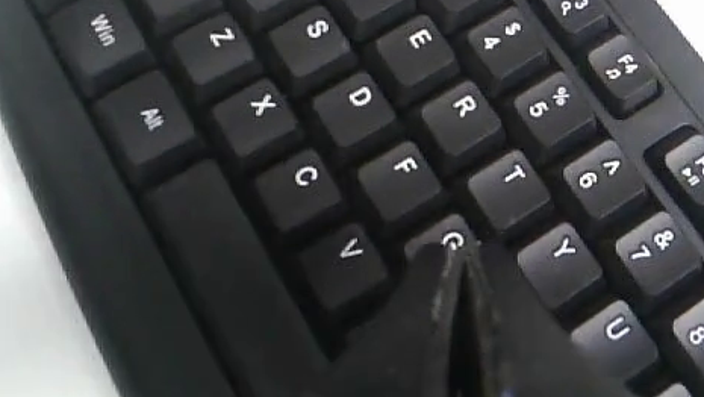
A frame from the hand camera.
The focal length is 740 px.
(1) The keyboard at (x=333, y=37) is how far from the camera (cm)? Return JSON.
Solution: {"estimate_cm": 16.7}
(2) The keyboard at (x=333, y=37) sits on which side of the fingers, left or right? Return JSON.
Solution: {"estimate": "left"}
(3) wrist cam: the keyboard at (x=333, y=37) above or below the jaws' center line, how far
Answer in cm. Return JSON. Count up as positive.
Solution: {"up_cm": 3.5}
